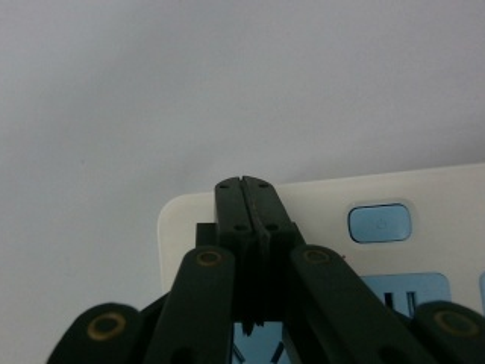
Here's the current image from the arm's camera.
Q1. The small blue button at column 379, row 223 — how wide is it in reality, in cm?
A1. I'd estimate 1.1 centimeters.

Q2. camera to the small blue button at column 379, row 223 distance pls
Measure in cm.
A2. About 10.3 centimeters.

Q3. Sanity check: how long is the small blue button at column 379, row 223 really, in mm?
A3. I make the small blue button at column 379, row 223 about 18 millimeters.

